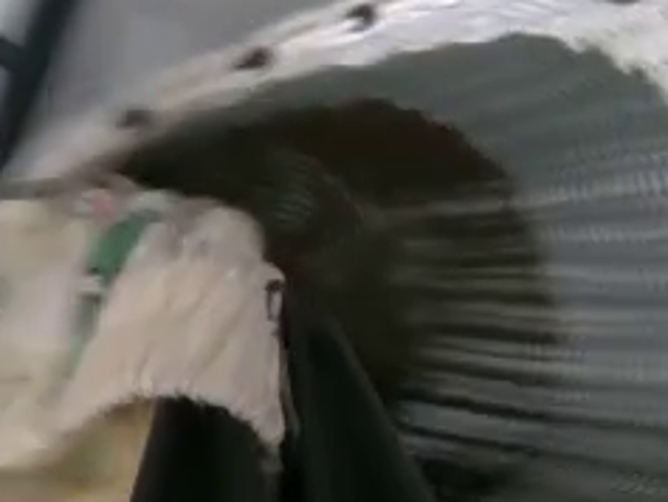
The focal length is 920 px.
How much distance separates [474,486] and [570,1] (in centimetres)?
43.1

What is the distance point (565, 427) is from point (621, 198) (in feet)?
0.57

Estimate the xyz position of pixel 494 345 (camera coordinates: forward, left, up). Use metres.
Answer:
(0.719, -0.119, -0.073)

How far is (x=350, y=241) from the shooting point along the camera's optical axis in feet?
2.45

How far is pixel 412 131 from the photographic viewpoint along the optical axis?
25.01 inches

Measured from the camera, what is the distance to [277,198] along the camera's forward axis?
0.72m

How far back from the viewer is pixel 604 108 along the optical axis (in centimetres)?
53.9

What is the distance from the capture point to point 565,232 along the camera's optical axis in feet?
2.13

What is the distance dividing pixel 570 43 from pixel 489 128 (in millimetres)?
125

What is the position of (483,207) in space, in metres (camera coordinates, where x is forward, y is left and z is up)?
(0.674, -0.101, 0.029)

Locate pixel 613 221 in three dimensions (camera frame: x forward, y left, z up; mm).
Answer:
(619, -173, 17)

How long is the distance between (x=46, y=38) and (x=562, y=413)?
1.490 feet

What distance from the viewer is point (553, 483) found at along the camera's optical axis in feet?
2.12

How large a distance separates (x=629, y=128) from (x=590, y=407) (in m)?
0.22

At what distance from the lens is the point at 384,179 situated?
2.267ft

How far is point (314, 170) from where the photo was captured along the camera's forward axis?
2.353 feet

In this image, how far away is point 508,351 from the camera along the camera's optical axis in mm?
714
